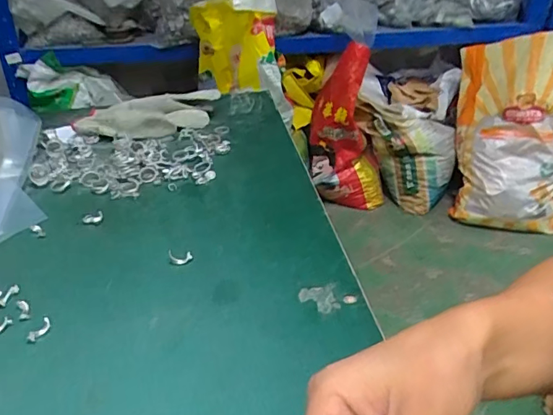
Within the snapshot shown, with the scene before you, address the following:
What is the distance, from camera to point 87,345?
14.38 inches

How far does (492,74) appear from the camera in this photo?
1.728 m

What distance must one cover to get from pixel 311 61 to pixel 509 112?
0.715m

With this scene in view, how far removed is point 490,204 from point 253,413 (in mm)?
1578

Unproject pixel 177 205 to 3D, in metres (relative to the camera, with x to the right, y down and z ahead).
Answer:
(-0.107, -0.002, 0.523)

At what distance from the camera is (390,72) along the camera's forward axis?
81.93 inches

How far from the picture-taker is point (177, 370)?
0.345 meters

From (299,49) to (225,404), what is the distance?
1.649 m

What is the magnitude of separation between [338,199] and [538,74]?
0.768 metres

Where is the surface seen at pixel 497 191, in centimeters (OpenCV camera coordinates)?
(74.1, -5.6, 169.1)

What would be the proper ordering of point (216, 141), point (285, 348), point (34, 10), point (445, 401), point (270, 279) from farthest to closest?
point (34, 10)
point (216, 141)
point (270, 279)
point (285, 348)
point (445, 401)

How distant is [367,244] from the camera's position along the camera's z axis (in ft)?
5.570

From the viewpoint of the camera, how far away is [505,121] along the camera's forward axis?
5.484 feet

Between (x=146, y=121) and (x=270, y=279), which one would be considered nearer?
(x=270, y=279)

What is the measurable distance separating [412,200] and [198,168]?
4.623 ft

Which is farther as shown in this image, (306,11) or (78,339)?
(306,11)

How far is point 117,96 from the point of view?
5.052ft

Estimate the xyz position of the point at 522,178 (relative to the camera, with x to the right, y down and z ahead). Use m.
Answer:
(0.812, -0.096, 1.669)

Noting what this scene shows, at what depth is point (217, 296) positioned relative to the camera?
405 mm

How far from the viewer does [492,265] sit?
164.9 cm

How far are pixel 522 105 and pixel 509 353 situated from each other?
1.587 meters

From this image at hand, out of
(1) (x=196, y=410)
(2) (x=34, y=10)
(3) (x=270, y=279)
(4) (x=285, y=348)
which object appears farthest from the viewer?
(2) (x=34, y=10)

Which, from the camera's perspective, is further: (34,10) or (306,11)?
(306,11)
